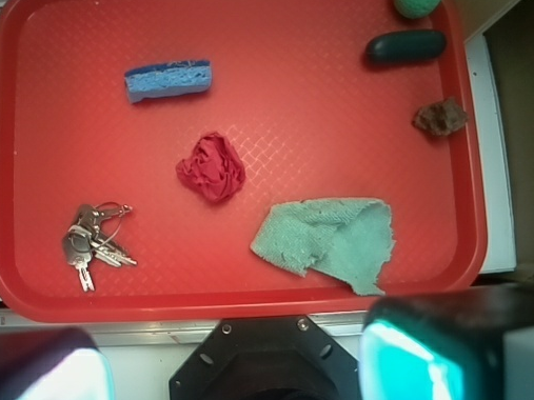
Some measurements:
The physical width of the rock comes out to 0.041 m.
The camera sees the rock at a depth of 0.285 m.
